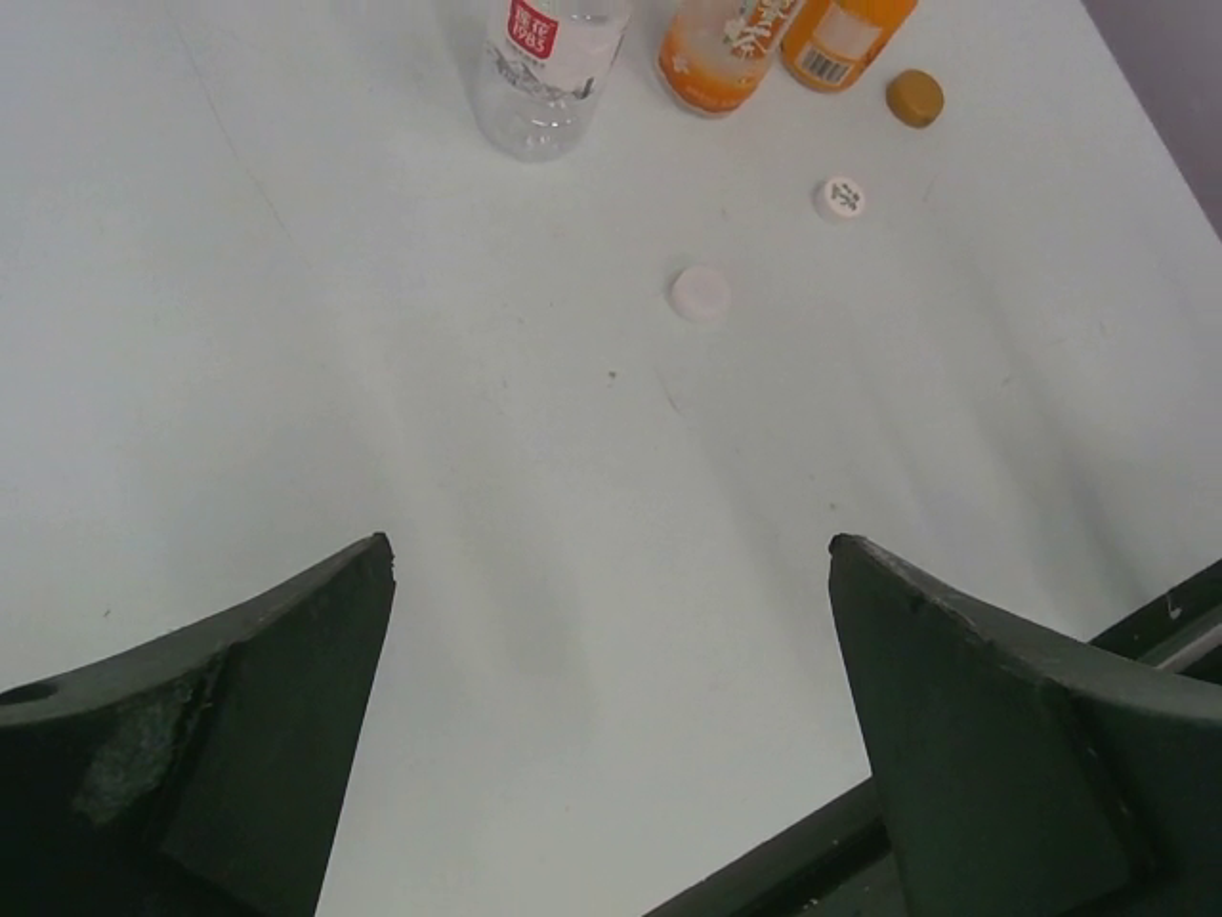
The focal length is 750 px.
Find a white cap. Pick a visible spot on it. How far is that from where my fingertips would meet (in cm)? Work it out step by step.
Where the fingertips would meet: pixel (608, 553), depth ≈ 14.9 cm
White cap: pixel (697, 291), depth ≈ 43.1 cm
Forward = object depth − fingertip depth = 43.1 − 14.9 = 28.2 cm
Right of the fingertips ≈ 4.8 cm
Down from the fingertips ≈ -11.7 cm
Distance = √(forward² + right² + down²) = √(28.2² + 4.8² + (-11.7)²) = 30.9 cm
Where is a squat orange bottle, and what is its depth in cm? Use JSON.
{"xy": [837, 37], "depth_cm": 46.1}
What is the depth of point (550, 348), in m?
0.401
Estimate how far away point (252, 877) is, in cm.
9.3
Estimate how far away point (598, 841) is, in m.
0.343
